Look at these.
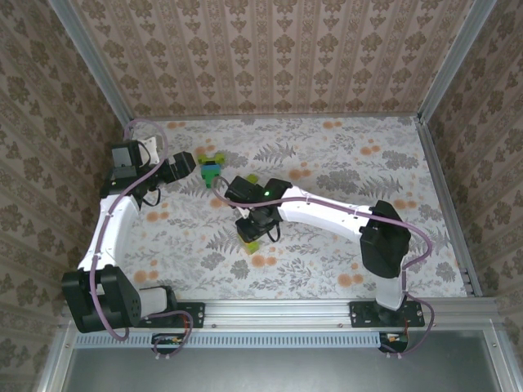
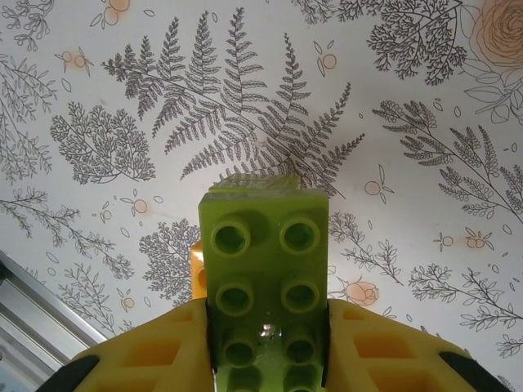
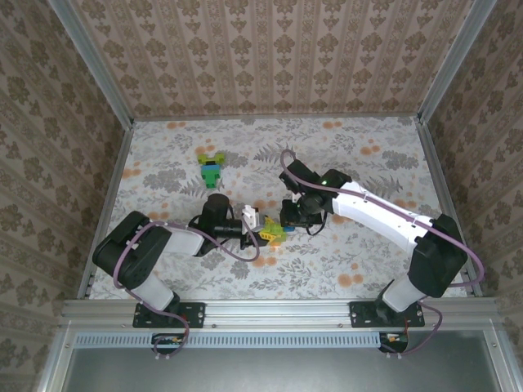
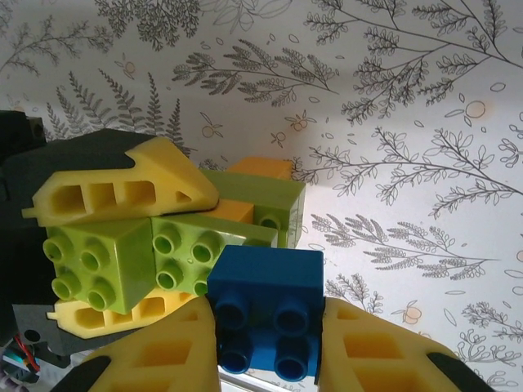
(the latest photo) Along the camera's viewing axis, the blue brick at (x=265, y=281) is 83 mm out.
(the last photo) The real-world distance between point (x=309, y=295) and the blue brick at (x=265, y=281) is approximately 12 mm.
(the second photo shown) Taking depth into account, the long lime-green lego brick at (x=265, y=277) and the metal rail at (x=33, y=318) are 251 mm apart.
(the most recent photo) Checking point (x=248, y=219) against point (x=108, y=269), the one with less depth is point (x=108, y=269).
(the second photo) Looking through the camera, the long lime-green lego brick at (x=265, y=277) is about 81 mm away.
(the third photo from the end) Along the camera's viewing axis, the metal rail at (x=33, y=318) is 242 mm out.
